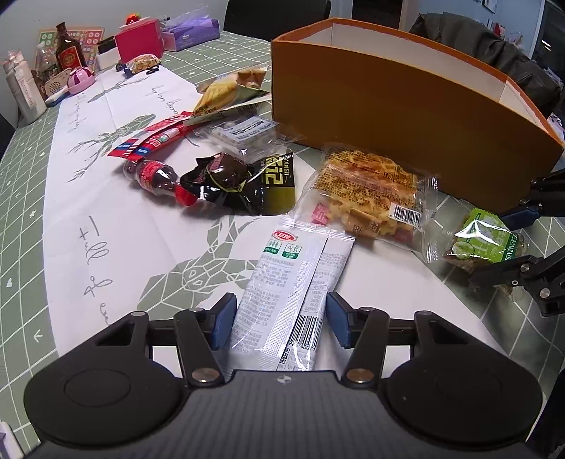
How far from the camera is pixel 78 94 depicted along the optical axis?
0.487 meters

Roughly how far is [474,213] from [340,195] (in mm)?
116

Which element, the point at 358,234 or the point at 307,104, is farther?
the point at 307,104

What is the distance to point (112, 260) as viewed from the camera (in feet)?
0.652

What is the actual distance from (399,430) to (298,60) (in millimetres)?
256

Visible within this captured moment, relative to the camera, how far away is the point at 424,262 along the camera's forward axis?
0.640ft

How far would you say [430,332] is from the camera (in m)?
0.081

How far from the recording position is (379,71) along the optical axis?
0.585ft

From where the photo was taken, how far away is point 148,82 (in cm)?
44.0

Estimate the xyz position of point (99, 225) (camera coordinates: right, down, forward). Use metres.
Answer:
(-0.187, -0.011, 0.221)

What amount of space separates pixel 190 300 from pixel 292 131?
0.198 m

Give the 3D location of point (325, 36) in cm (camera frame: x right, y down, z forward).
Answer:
(6.1, -29.2, 30.2)

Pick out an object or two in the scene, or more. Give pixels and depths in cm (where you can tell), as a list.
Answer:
- waffle pack (371, 194): 20.1 cm
- clear cake pack (243, 130)
- small cola bottle (155, 176): 21.9 cm
- yellow chip bag (229, 92): 26.5 cm
- white double-stick snack pack (289, 282): 17.1 cm
- pink box (140, 38): 48.1 cm

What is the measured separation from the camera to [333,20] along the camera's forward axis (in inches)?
11.88

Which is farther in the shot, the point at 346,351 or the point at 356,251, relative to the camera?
the point at 356,251

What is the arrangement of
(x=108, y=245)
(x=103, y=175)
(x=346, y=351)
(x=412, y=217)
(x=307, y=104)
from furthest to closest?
(x=103, y=175), (x=307, y=104), (x=108, y=245), (x=412, y=217), (x=346, y=351)

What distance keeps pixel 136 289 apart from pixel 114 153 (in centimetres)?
16.8

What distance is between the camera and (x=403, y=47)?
0.964 ft
